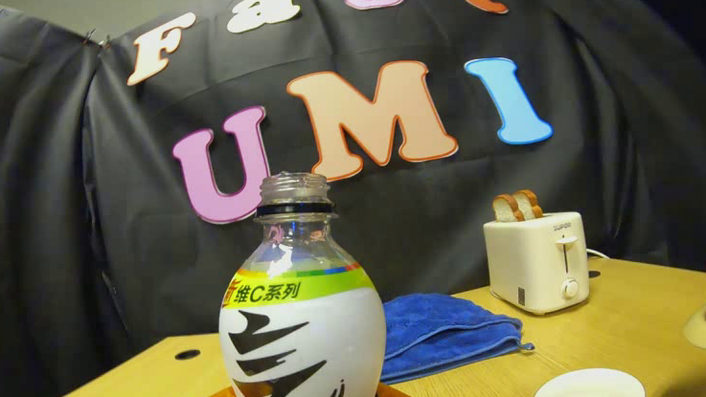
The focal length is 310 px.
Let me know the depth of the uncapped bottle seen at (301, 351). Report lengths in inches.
The camera is 3 in from the uncapped bottle seen at (301, 351).

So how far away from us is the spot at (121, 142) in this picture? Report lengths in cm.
It's 69 cm away.

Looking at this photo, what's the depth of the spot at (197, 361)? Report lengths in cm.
About 40 cm.

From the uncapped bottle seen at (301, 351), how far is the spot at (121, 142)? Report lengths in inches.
roughly 37 in

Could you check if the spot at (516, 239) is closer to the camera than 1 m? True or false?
true

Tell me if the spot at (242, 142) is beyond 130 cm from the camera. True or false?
false

